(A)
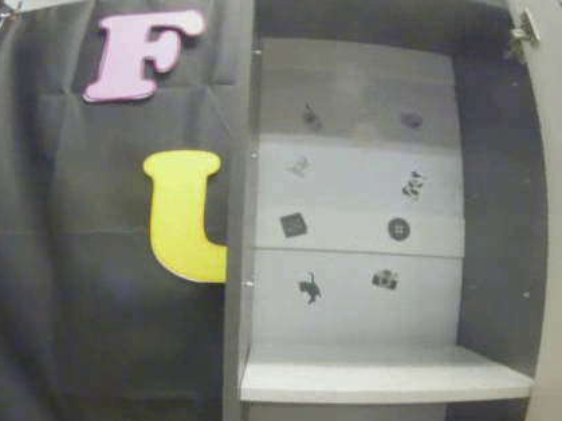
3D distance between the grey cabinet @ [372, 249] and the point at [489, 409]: 35.2 cm
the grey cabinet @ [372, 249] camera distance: 71.7 cm
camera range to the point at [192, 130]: 98.0 cm
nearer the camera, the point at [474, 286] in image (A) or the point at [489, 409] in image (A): the point at [489, 409] in image (A)
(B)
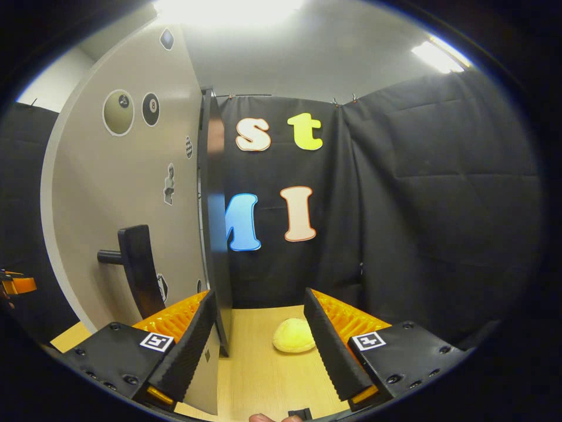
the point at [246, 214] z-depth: 83.4 cm
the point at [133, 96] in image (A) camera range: 101.0 cm
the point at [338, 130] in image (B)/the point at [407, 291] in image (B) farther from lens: the point at [338, 130] in image (B)
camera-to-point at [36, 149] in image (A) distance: 93.6 cm
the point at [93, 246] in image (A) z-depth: 87.7 cm
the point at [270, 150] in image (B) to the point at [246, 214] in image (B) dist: 38.1 cm
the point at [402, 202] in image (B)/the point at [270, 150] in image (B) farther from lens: the point at [270, 150] in image (B)
